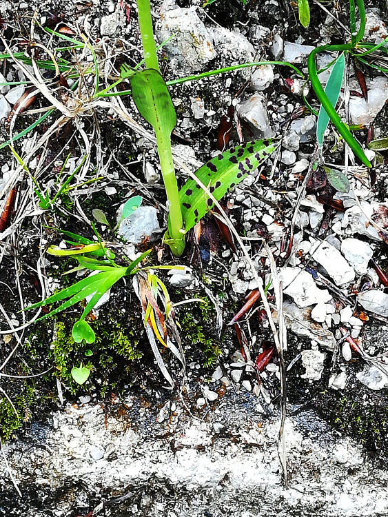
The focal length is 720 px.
<question>Estimate how far from the lens the green leaf @ (221, 178) is.</question>
<answer>around 13 inches</answer>
<question>Tell me the distance from the viewpoint to the white stone chip @ (302, 287).</question>
<answer>around 13 inches</answer>
<question>Depth reading at the red-brown leaf @ (246, 305)?</question>
<answer>around 14 inches</answer>
